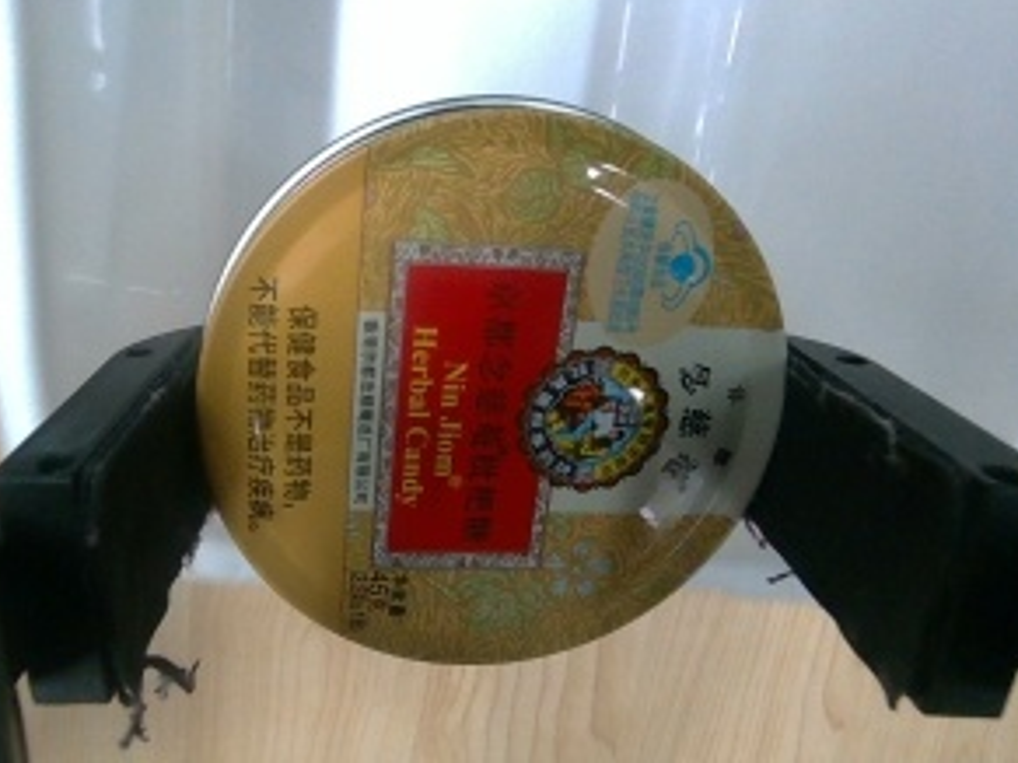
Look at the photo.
[INFO] the round yellow tin distance from lens: 8.2 cm
[INFO] the round yellow tin width across: 6.6 cm
